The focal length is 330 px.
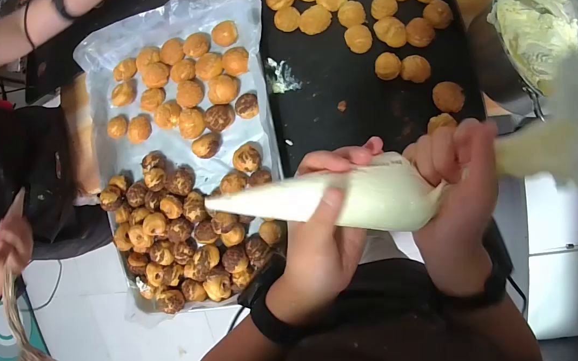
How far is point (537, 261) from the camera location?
763 millimetres

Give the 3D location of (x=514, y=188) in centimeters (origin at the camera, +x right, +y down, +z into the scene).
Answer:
(62.6, 0.7, 77.5)

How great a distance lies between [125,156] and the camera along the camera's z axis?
0.69 m

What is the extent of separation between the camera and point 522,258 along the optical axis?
0.77 m

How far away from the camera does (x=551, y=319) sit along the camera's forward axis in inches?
27.49

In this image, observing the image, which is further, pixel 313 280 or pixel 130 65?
pixel 130 65

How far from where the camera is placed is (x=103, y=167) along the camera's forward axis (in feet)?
2.19

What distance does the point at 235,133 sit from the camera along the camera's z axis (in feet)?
2.16

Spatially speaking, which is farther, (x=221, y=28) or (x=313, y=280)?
(x=221, y=28)

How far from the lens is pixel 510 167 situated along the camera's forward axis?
0.22 m

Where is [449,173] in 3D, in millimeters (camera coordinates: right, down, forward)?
(126, -8, 243)

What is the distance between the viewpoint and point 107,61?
66.7 centimetres

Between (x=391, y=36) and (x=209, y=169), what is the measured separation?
44.5cm

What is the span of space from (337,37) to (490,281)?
1.714 feet

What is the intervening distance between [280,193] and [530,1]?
60.5cm

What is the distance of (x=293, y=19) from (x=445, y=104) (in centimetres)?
33.6

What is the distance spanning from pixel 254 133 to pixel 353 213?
443 mm

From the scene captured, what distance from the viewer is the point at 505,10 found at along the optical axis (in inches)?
18.81

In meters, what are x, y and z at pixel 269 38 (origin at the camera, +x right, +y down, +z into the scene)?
(-0.045, -0.291, 0.636)

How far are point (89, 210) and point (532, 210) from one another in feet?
4.00
